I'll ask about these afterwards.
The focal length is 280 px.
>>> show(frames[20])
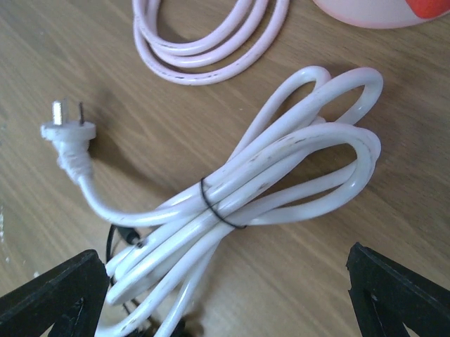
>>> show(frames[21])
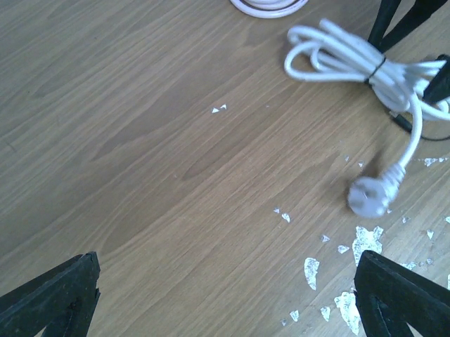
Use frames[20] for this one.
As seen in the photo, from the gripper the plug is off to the left.
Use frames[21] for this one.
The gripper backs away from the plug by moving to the left.
